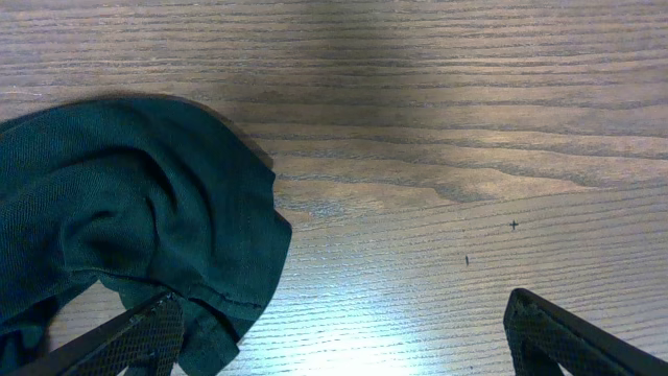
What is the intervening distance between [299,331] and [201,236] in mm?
80

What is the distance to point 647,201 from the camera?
0.731 ft

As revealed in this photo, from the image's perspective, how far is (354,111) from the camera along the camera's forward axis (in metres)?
0.21

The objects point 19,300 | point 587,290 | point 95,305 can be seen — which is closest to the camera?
point 19,300

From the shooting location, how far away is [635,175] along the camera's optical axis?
22.3 centimetres

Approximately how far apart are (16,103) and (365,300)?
0.780 ft

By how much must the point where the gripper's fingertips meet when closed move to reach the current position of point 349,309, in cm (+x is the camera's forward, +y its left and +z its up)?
(11.0, -0.9, -3.9)

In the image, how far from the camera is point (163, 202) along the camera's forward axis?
0.588 feet

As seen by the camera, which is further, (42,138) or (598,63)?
(598,63)

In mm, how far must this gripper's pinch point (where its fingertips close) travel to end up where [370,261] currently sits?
115

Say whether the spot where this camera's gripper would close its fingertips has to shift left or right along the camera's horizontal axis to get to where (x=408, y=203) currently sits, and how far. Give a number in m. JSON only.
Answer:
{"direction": "right", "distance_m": 0.046}

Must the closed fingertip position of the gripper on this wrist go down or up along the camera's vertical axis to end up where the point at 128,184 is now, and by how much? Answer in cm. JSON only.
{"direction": "up", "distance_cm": 3.6}

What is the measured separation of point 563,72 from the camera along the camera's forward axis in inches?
8.83

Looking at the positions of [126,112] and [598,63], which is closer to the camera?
[126,112]

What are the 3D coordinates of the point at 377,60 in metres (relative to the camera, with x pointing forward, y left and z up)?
(0.216, -0.026, 0.082)

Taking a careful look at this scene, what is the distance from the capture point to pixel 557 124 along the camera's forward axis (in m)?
0.22

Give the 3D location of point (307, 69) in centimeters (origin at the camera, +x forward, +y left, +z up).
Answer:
(21.2, 1.8, 7.5)

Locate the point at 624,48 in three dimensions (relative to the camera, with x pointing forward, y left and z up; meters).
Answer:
(0.228, -0.196, 0.095)

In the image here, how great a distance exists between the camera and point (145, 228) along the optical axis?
178 mm

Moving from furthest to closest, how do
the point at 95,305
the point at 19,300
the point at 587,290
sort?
the point at 587,290, the point at 95,305, the point at 19,300

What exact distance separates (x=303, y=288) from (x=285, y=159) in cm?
7.9

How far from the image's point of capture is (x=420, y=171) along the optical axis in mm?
213

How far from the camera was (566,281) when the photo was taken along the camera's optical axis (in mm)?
215

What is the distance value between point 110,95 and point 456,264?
0.23m

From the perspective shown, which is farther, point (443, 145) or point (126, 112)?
point (443, 145)

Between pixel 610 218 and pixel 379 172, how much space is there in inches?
6.14

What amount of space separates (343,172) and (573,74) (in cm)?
16.9
